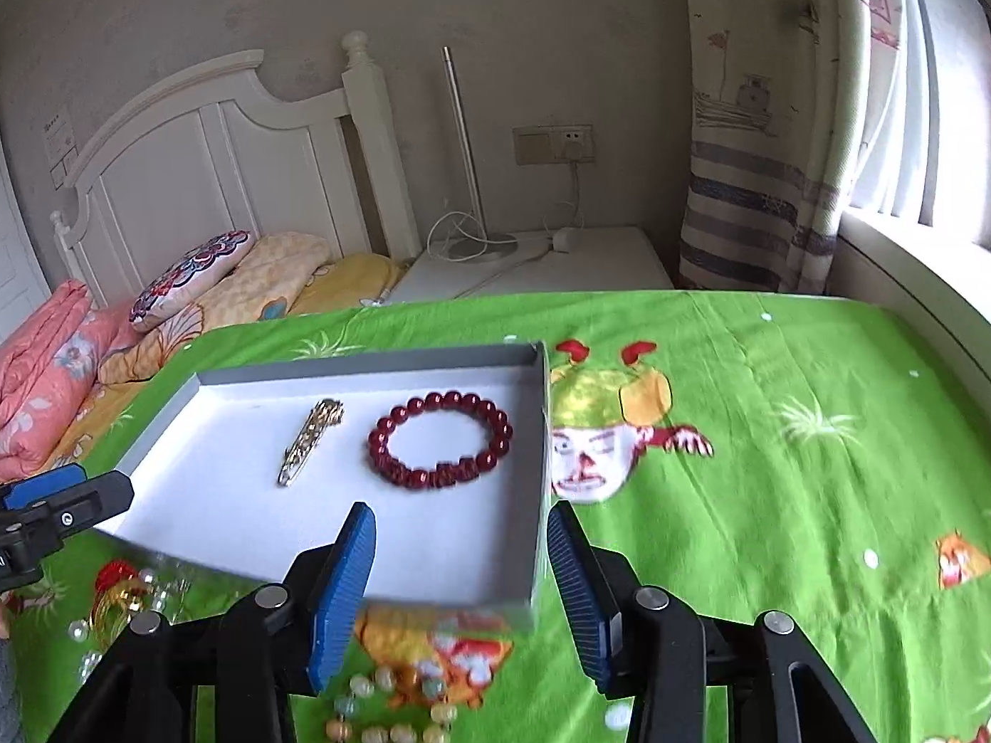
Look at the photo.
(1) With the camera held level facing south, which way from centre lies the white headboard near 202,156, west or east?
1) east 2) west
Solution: 1
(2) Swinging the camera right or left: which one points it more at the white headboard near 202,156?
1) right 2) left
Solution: 2
